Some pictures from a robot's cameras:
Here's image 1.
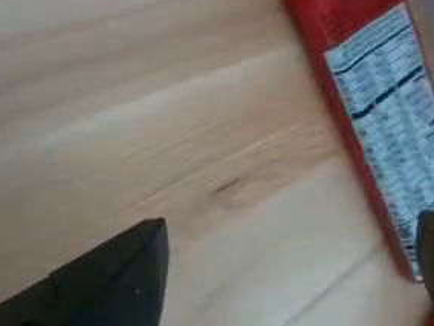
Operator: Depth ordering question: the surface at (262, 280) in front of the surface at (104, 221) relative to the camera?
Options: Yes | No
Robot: No
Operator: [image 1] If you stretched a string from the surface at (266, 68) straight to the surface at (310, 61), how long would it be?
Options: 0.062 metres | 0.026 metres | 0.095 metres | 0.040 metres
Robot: 0.026 metres
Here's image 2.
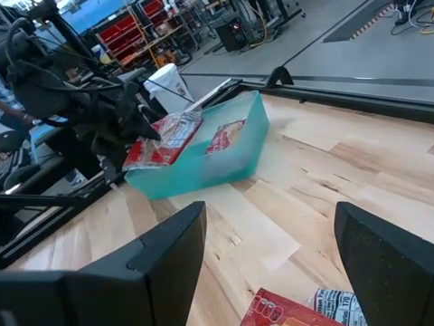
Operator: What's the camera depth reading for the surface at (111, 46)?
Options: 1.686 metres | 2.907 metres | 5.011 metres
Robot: 5.011 metres
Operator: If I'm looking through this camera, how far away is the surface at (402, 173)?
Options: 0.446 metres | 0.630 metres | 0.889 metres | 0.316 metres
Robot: 0.316 metres
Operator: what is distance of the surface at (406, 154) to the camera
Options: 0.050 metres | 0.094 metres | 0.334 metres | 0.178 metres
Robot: 0.334 metres
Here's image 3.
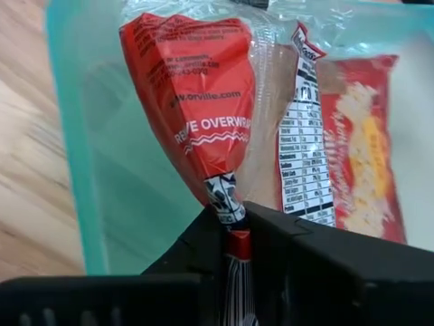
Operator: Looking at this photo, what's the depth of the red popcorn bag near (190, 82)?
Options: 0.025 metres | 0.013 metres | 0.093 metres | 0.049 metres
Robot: 0.093 metres
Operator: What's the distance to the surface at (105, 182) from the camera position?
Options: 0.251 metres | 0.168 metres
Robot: 0.168 metres
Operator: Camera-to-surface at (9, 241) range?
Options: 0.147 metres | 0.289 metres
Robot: 0.147 metres
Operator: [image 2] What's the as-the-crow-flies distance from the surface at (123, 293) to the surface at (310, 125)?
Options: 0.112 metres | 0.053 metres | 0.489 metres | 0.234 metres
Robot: 0.489 metres
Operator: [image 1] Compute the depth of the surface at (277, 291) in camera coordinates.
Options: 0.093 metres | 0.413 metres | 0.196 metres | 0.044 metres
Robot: 0.196 metres
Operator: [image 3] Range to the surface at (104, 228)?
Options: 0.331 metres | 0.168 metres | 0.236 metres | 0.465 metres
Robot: 0.168 metres
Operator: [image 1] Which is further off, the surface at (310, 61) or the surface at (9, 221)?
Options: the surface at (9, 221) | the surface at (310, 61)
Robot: the surface at (310, 61)
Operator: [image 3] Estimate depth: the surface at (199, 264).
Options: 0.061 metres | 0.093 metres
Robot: 0.061 metres
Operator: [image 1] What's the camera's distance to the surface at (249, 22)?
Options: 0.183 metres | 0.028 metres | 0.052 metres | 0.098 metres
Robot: 0.183 metres
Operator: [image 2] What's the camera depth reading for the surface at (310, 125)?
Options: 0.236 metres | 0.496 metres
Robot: 0.496 metres
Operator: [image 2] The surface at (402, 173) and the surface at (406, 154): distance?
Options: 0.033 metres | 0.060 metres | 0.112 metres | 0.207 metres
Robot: 0.033 metres
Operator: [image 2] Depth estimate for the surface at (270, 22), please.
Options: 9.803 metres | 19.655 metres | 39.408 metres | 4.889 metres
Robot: 4.889 metres
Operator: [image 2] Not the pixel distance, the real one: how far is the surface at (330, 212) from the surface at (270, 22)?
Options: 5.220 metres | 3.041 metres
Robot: 5.220 metres
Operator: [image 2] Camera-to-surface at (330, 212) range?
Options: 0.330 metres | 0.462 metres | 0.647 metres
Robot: 0.330 metres
